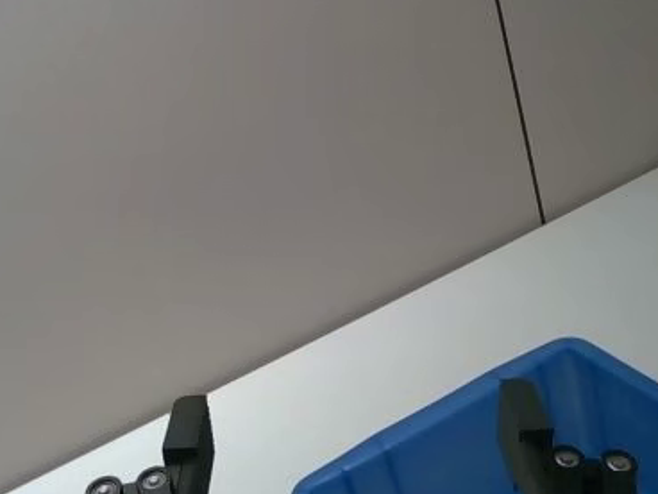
How far do you reckon the surface at (363, 450) is from the surface at (306, 131), in millimetres? Leave out the unit.
280
How much farther off is the surface at (610, 110) than the surface at (101, 74), in millimetres? Leave out the unit.
193
Depth estimate for the surface at (306, 131), please. I need it in millimetres. Leave out the unit.
561
